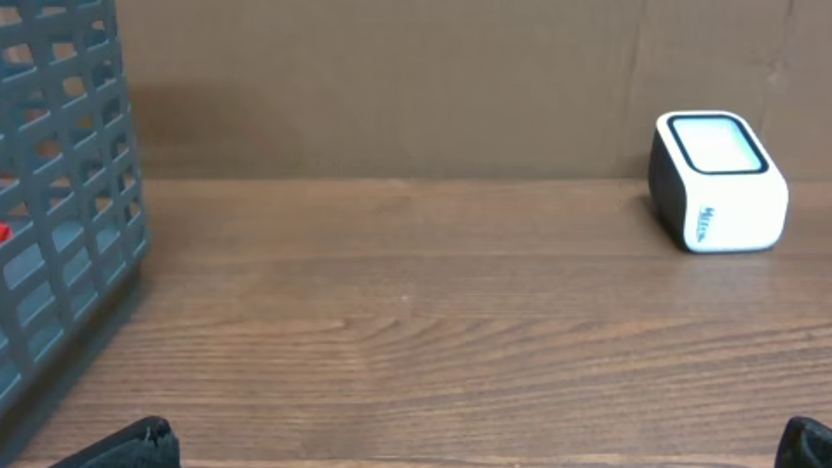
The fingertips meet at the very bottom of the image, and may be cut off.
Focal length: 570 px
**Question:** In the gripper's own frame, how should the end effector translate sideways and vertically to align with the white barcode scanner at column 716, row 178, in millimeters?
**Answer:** 200 right / 78 down

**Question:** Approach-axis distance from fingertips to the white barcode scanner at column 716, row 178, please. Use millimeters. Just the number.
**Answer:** 363

